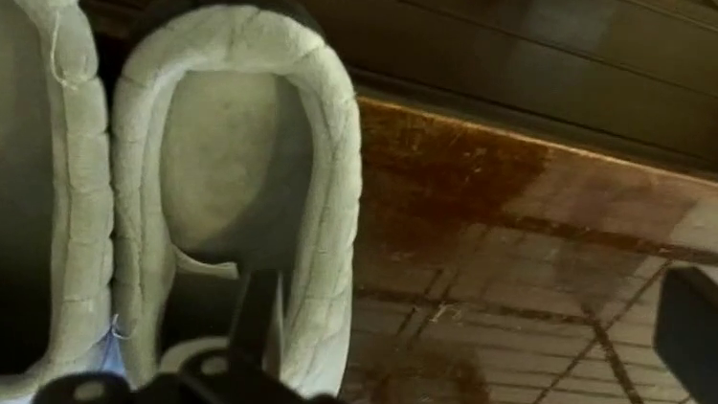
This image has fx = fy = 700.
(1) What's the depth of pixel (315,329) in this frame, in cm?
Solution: 26.7
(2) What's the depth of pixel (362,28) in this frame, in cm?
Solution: 35.0
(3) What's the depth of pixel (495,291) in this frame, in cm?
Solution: 38.1
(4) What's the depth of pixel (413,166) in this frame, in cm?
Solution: 30.9
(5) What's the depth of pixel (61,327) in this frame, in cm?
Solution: 23.2
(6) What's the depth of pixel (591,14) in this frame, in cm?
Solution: 54.2
